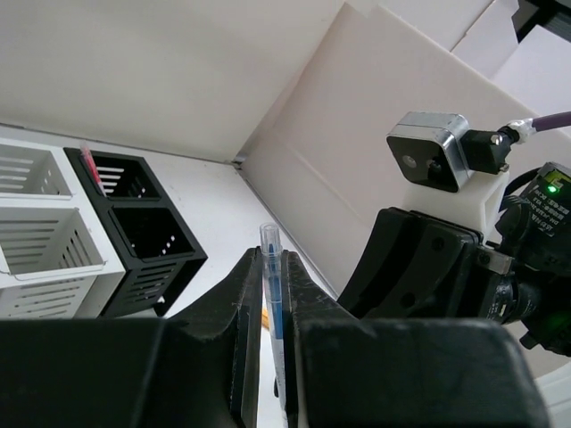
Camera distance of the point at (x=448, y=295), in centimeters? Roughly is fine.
Roughly 18 cm
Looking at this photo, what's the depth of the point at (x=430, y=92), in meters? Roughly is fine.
Roughly 0.74 m
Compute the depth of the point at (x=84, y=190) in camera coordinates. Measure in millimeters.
Roughly 385 mm
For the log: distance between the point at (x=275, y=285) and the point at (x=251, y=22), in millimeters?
Roughly 719 mm
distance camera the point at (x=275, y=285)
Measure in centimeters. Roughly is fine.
Roughly 12 cm
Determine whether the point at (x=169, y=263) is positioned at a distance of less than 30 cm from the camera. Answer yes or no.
No
